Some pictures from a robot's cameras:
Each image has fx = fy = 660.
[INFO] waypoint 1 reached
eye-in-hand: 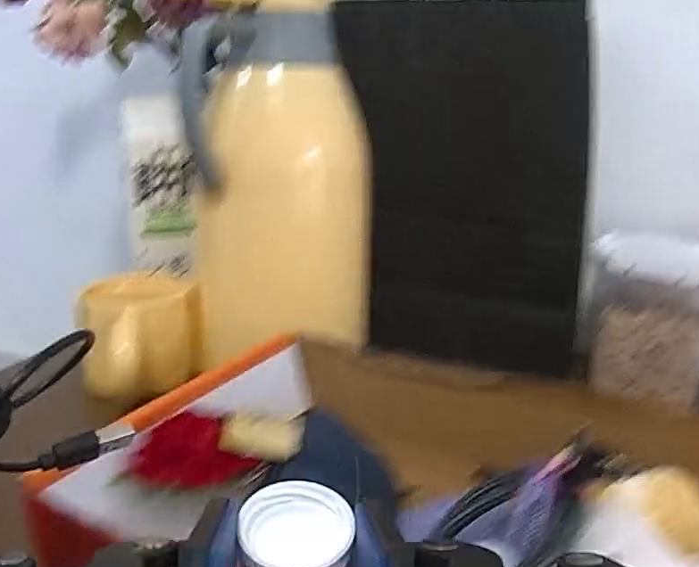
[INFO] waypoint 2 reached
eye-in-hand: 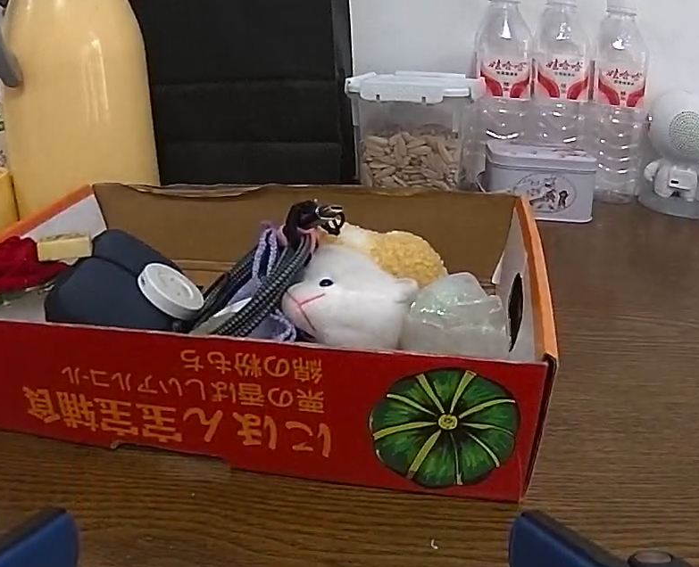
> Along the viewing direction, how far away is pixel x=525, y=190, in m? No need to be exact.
0.61
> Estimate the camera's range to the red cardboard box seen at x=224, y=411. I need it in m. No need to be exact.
0.27
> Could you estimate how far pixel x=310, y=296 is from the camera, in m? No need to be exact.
0.32
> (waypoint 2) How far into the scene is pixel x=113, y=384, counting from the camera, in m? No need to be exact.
0.28
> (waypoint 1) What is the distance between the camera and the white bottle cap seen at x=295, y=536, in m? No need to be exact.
0.13
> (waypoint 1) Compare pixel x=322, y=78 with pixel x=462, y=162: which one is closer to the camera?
pixel x=322, y=78
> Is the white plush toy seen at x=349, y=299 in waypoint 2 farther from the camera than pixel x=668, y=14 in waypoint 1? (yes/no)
No.
